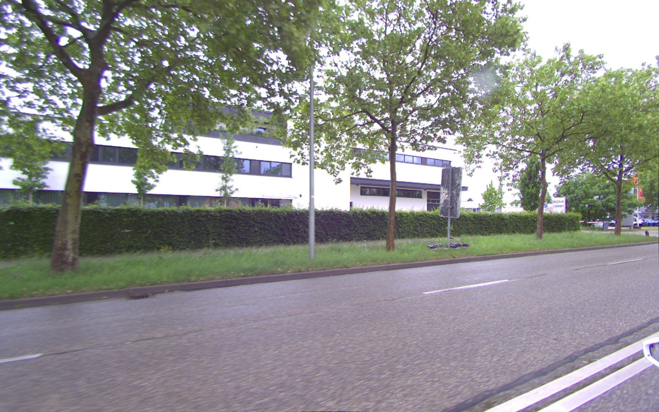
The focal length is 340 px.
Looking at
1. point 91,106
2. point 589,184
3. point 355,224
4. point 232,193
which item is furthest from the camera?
point 589,184

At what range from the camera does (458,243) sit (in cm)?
1408

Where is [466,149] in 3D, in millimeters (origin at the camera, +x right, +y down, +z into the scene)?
(7949, -3340, 19911)

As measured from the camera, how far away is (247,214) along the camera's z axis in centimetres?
1475

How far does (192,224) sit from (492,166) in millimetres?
19790

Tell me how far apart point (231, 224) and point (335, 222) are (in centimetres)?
528

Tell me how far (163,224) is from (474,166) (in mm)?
17433

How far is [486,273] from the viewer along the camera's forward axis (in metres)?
9.01

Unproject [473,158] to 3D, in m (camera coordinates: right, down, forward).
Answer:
(8.91, -3.05, 21.21)

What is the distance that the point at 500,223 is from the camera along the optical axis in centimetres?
2460

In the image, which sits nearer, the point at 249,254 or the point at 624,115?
the point at 249,254

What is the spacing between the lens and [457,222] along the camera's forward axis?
22179 mm

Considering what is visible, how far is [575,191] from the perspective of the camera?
1481 inches

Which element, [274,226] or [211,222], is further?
[274,226]

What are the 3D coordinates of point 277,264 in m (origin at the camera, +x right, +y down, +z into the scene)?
(-1.54, 1.50, 9.45)

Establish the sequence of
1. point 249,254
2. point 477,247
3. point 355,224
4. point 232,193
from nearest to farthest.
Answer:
point 249,254
point 477,247
point 355,224
point 232,193

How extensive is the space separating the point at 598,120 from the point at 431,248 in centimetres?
1175

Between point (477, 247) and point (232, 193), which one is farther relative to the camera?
point (232, 193)

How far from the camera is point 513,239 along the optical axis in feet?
56.2

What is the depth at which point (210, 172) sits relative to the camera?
28.4 m

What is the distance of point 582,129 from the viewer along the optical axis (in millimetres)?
18798

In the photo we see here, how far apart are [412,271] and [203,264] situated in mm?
5576

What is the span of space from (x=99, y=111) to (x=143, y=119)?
512 centimetres
